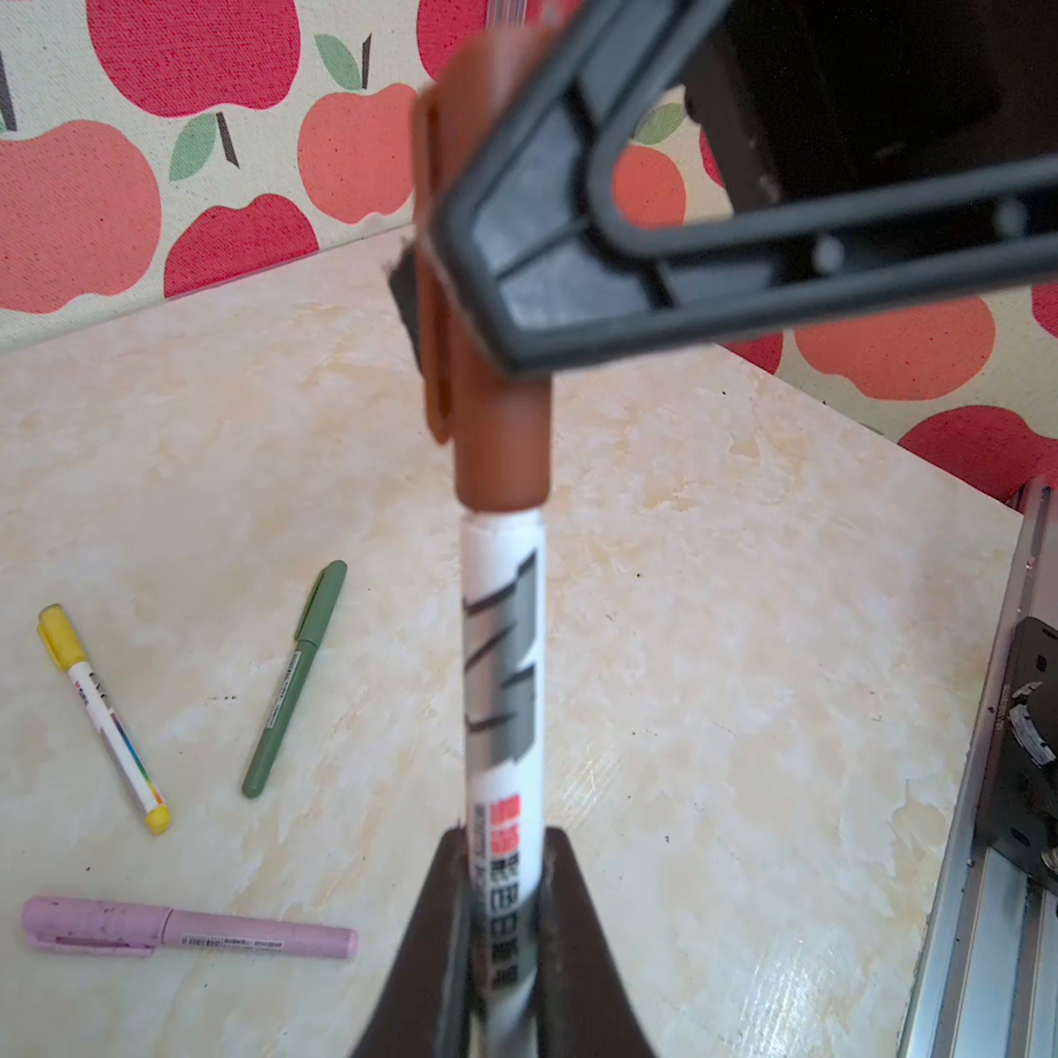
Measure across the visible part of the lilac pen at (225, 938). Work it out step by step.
Physical size ≈ 13.7 cm
Endpoints: (22, 921), (356, 949)
Apparent size = √((356 − 22)² + (949 − 921)²) = 335 px
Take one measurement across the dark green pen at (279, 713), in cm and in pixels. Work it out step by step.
Physical size ≈ 13.6 cm
Endpoints: (248, 797), (337, 560)
Apparent size = √((337 − 248)² + (797 − 560)²) = 253 px
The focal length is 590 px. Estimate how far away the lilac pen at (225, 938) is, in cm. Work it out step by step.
Distance = focal length × physical size / apparent size = 590 × 13.7 / 335 = 24.1 cm
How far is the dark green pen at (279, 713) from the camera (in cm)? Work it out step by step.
Distance = focal length × physical size / apparent size = 590 × 13.6 / 253 = 31.7 cm
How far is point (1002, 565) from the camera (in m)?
0.500
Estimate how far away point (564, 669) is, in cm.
37.2
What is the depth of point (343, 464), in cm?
45.6
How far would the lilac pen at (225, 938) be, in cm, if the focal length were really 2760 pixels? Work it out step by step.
Distance = focal length × physical size / apparent size = 2760 × 13.7 / 335 = 112.9 cm
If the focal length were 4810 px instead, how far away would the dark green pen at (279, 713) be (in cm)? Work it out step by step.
Distance = focal length × physical size / apparent size = 4810 × 13.6 / 253 = 258.6 cm
